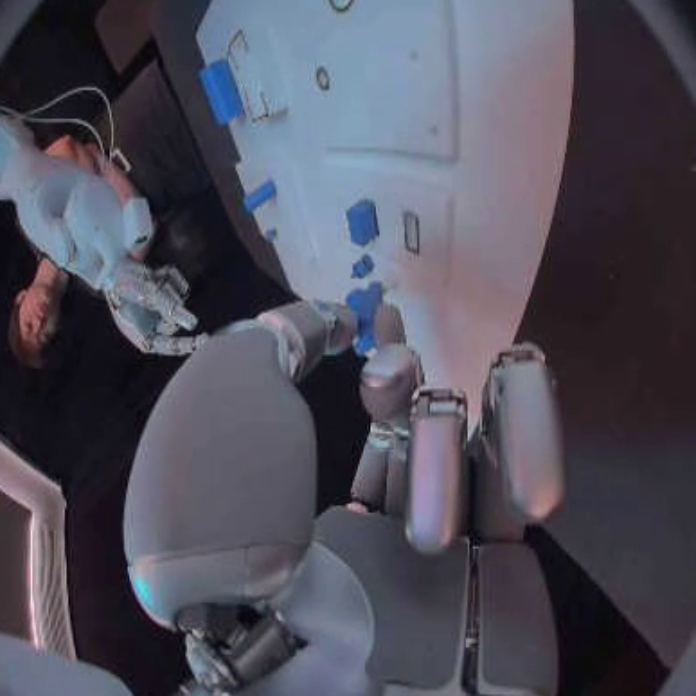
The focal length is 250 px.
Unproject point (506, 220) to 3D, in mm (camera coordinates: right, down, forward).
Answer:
(79, -52, 102)

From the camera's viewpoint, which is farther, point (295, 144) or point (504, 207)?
point (295, 144)

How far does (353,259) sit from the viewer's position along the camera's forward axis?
0.796 feet

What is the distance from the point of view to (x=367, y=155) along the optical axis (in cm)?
14.7

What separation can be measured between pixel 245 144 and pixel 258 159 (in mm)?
42

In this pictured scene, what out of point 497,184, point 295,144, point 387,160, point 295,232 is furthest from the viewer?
point 295,232

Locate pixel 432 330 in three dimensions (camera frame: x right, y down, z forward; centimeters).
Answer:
(7.3, -1.3, 20.3)

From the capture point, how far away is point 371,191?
161 mm

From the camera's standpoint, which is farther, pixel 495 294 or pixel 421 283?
pixel 421 283

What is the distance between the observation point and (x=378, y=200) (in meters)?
0.16

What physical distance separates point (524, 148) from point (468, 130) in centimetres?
2.7

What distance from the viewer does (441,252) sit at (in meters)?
0.14

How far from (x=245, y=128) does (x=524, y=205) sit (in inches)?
12.67

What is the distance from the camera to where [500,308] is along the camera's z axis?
13.2 centimetres

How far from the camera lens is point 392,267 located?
0.653 feet

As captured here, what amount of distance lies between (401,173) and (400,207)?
0.02m

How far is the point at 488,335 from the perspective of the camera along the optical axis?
0.15 metres

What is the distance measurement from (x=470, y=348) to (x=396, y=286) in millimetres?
76

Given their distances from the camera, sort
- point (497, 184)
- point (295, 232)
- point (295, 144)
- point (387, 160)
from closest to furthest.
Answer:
point (497, 184)
point (387, 160)
point (295, 144)
point (295, 232)

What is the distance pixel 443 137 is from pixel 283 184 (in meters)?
0.20

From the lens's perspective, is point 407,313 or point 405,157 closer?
point 405,157

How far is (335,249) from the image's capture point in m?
0.26

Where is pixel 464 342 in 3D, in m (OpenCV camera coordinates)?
(0.090, -0.004, 0.177)
